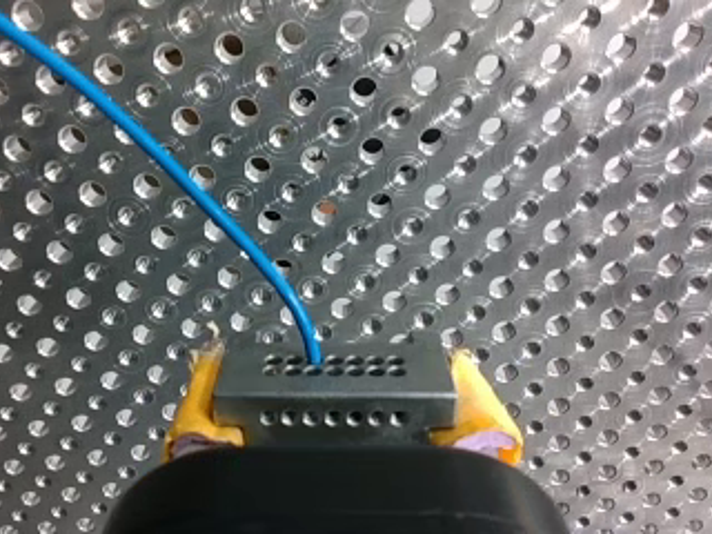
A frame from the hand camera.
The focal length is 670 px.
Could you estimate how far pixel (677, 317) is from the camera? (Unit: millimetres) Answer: 262
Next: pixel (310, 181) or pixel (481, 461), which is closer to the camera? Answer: pixel (481, 461)
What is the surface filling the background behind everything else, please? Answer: A perforated metal sheet
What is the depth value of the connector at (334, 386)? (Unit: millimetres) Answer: 110
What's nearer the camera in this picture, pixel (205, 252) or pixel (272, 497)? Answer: pixel (272, 497)
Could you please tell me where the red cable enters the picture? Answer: The cable is actually blue, not red, and it enters at the upper left.
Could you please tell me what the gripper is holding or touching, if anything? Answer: A grey block with rows of holes
